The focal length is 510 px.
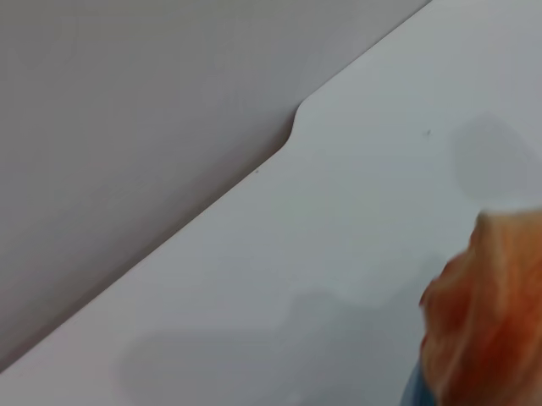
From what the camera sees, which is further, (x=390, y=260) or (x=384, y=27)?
(x=384, y=27)

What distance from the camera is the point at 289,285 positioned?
33.8 centimetres

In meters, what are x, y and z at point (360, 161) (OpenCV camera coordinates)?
(0.073, -0.034, 0.399)

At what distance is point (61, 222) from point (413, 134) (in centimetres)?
27.0

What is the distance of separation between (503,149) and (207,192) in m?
0.231

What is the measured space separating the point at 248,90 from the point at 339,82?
0.112 m

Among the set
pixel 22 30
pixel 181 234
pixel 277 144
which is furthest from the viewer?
pixel 277 144

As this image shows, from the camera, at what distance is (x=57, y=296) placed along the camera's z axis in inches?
13.59

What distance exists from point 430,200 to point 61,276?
25.9cm

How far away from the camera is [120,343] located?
1.047ft

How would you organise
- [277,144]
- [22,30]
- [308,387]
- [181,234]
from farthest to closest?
[277,144]
[181,234]
[308,387]
[22,30]

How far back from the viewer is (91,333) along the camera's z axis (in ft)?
1.062

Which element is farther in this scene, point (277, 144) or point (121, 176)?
point (277, 144)

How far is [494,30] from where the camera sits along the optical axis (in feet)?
1.605

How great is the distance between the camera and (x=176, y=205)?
38.7 centimetres

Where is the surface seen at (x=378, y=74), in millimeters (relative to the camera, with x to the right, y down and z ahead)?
(99, -115, 457)

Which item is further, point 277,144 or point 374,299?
point 277,144

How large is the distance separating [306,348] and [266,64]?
0.652ft

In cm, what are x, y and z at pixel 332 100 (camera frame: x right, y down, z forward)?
(5.7, -9.0, 44.0)

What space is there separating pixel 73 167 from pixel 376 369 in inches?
8.24

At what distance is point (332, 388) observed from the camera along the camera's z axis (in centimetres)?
29.8

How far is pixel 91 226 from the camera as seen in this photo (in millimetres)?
331

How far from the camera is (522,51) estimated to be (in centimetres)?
46.9
